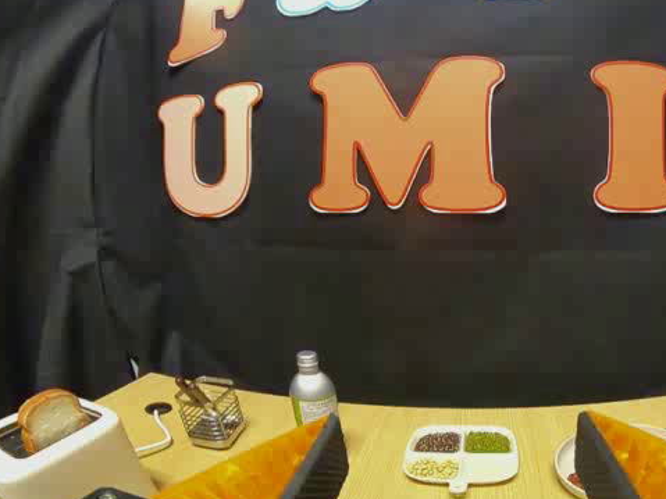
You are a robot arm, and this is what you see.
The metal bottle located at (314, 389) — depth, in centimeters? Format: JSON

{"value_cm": 57.8}

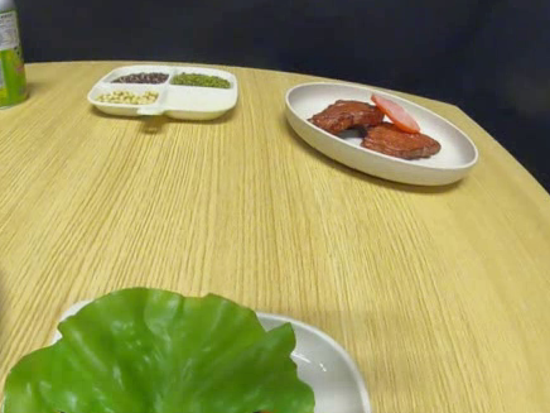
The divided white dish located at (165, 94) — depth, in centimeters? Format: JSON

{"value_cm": 42.0}

